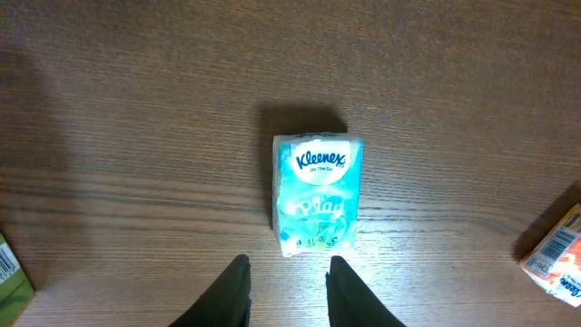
Q: If the orange packet located at x=556, y=254 tows the teal Kleenex tissue pack behind it, which way is the pair heading in the image, left or right?
A) left
B) right
A: B
Q: Would the centre of the photo get closer to the orange packet located at x=556, y=254 if the orange packet located at x=556, y=254 were nudged slightly rightward?
A) yes
B) no
A: B
